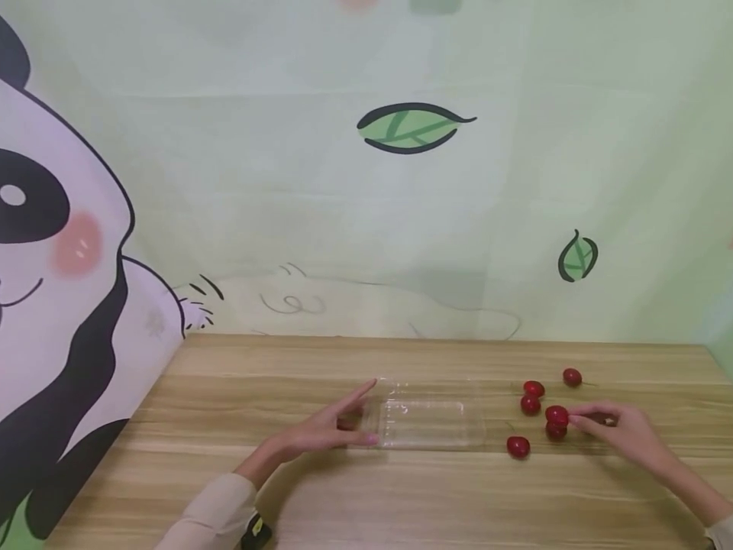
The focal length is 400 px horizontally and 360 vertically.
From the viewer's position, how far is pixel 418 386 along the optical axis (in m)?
0.64

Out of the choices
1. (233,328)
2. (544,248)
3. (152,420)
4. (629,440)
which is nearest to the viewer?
(629,440)

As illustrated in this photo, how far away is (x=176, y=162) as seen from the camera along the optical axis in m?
0.55

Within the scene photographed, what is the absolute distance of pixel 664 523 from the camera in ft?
1.46

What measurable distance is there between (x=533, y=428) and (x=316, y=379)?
37.2cm

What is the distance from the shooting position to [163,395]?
709 millimetres

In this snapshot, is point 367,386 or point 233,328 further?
point 233,328

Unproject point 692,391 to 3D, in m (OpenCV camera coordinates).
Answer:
(0.549, 0.219, 0.606)

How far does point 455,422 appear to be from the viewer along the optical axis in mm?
617

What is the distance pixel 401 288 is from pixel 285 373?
272mm

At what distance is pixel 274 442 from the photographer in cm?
50.9

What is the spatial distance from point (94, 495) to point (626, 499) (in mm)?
714

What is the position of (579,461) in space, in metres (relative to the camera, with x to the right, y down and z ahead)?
(0.307, 0.300, 0.537)

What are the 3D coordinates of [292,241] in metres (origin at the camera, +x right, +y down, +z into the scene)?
(-0.110, -0.056, 0.621)

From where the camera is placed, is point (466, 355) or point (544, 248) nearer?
point (544, 248)

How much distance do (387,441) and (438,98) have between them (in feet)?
1.75

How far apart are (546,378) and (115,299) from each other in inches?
27.72

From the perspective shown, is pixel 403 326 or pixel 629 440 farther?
pixel 403 326

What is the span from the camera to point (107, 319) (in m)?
0.62

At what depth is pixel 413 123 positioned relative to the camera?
18.30 inches

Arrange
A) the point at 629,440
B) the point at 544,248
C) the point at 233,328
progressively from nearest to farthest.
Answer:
the point at 629,440
the point at 544,248
the point at 233,328

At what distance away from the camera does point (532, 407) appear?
60.8cm

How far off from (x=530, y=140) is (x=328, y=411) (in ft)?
1.58
